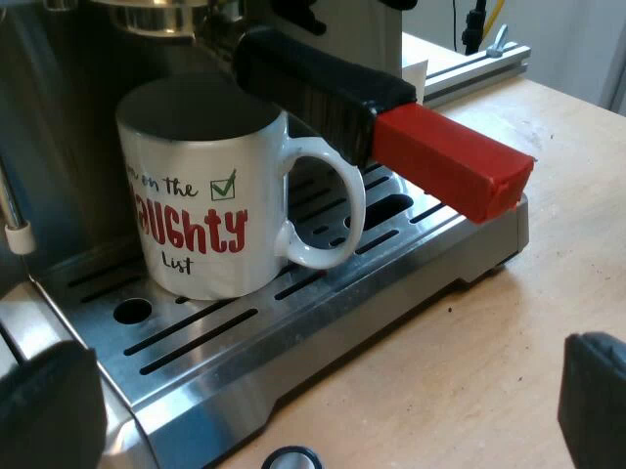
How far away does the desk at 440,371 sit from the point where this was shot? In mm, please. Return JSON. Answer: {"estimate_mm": 351}
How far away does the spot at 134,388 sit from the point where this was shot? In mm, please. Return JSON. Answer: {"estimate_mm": 265}
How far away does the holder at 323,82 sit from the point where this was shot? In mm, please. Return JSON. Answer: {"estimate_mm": 191}
